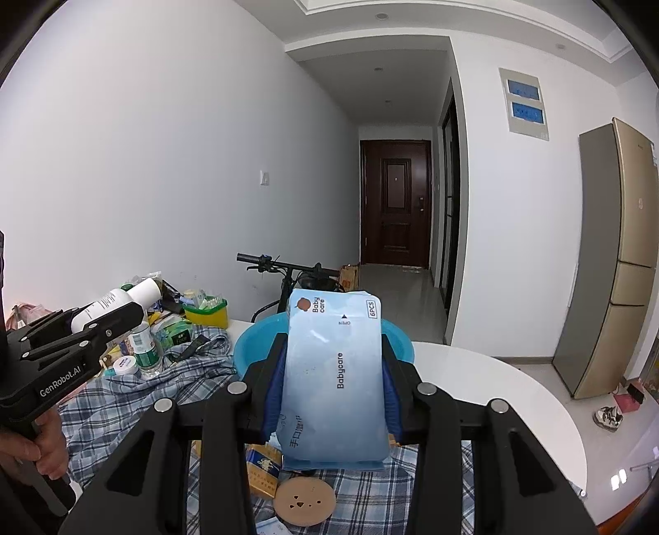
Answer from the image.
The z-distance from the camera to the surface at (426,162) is 363 cm.
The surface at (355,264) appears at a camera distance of 418 cm.
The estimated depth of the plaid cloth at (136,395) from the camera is 38 cm.
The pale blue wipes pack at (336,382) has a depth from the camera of 9 cm.
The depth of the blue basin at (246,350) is 46 cm.
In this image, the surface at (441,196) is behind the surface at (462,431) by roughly 290 cm.
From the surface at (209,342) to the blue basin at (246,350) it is 17 cm.
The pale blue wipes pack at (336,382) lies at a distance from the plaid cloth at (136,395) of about 55 cm.
